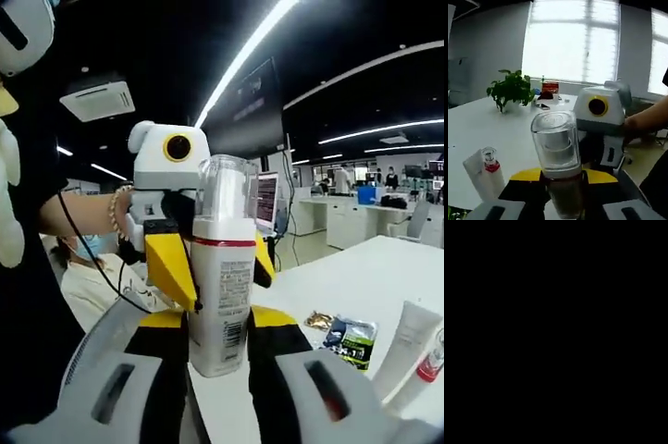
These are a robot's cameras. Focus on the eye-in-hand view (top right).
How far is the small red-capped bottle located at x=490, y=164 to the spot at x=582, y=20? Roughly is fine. 265 centimetres
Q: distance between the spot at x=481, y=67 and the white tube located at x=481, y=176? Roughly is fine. 299 centimetres
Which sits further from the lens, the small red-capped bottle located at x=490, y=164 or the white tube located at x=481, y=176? the small red-capped bottle
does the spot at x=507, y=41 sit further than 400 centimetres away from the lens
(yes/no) no
